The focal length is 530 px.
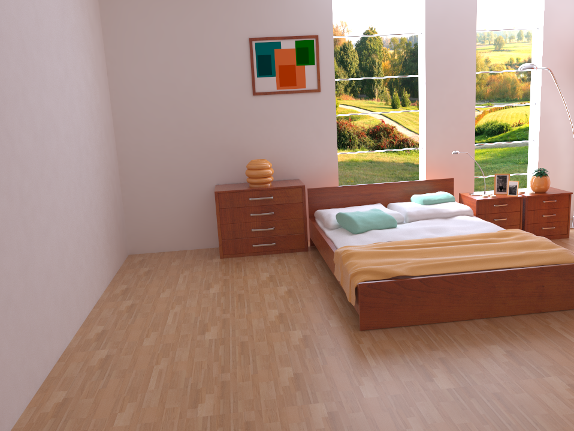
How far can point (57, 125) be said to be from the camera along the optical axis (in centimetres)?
332

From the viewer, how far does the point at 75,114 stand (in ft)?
12.2

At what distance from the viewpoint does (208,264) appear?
4695 mm

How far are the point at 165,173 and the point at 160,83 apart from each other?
82 centimetres

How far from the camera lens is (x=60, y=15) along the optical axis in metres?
3.55

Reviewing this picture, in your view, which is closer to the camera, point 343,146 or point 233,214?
point 233,214

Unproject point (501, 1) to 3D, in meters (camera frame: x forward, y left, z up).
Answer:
(6.83, -2.77, 2.76)

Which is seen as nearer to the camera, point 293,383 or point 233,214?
point 293,383

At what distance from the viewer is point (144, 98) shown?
489cm

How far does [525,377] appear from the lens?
2544 millimetres

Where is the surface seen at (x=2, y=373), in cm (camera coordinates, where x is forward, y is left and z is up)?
(233, 124, -69)

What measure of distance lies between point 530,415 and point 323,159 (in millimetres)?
3316

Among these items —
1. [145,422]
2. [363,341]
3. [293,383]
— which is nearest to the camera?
[145,422]

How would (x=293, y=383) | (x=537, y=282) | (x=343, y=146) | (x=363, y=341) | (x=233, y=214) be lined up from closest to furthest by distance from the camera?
(x=293, y=383) → (x=363, y=341) → (x=537, y=282) → (x=233, y=214) → (x=343, y=146)

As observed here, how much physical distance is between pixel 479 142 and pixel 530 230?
2713 millimetres

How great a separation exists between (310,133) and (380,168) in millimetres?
2525

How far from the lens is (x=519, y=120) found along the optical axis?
7085 millimetres

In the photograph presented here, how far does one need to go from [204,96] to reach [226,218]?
1169 millimetres

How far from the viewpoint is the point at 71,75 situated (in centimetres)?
369

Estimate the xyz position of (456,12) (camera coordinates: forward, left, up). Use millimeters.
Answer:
(5043, -1614, 1933)

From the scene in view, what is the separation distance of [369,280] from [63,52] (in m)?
2.51

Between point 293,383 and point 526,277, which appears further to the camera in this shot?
point 526,277

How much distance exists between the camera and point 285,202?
481 cm
